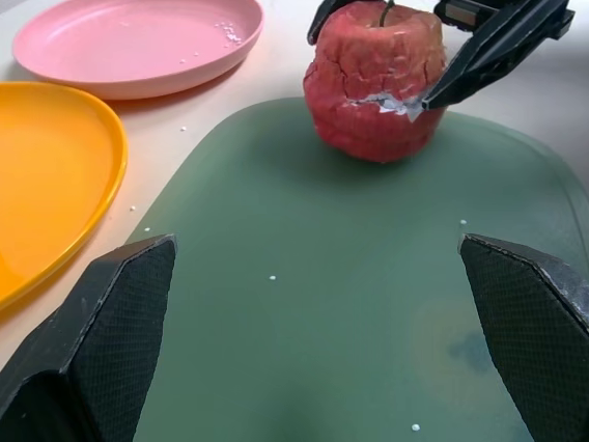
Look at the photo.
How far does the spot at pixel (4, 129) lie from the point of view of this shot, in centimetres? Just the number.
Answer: 26
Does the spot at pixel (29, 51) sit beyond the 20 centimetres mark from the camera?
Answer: Yes
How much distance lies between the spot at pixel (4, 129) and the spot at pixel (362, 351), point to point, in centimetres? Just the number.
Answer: 26
